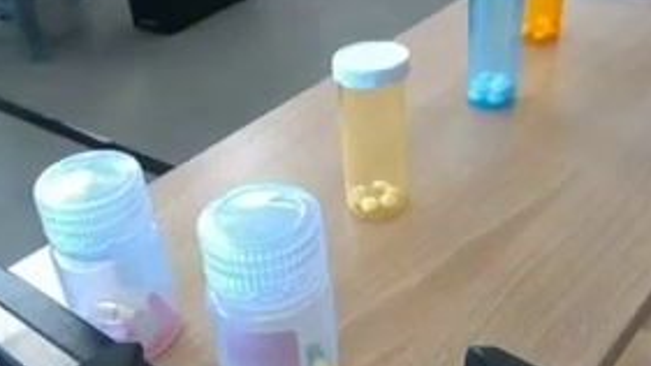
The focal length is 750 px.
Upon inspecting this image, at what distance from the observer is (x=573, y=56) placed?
39.6 centimetres

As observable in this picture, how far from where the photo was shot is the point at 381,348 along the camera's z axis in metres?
0.229

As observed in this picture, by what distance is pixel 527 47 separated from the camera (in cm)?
41.2

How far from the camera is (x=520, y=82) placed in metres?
0.377

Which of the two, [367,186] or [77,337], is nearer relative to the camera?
[77,337]

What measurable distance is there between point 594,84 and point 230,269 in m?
0.243

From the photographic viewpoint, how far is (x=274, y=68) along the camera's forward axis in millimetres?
2912

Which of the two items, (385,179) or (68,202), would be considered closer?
(68,202)

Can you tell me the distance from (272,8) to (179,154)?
1.308 metres

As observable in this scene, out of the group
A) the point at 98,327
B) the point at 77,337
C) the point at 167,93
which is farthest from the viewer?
the point at 167,93

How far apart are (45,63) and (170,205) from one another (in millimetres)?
3167

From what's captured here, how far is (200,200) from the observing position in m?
0.306

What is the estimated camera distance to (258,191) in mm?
204

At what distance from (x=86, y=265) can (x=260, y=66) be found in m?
2.785

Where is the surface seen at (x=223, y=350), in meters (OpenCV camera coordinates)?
(-0.028, 0.047, 0.204)

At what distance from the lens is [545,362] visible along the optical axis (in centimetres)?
22.0

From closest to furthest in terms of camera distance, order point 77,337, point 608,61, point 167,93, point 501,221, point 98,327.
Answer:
point 77,337 → point 98,327 → point 501,221 → point 608,61 → point 167,93

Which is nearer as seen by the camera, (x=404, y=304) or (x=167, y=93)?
(x=404, y=304)

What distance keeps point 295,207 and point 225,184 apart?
0.122m

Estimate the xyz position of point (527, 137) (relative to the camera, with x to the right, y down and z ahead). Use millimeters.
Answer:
(84, -18, 332)

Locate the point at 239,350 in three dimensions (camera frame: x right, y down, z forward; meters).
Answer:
(-0.023, 0.045, 0.199)

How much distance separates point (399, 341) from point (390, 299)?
20 mm

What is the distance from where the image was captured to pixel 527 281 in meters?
0.251
